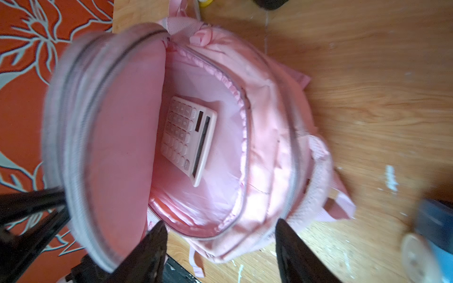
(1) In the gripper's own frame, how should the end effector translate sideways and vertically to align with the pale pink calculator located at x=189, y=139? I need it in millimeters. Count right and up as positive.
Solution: [-46, -24]
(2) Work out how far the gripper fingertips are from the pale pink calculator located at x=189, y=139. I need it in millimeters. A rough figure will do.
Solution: 157
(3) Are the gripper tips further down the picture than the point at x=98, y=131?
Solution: yes
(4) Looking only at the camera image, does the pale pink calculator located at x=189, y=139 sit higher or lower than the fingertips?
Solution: higher
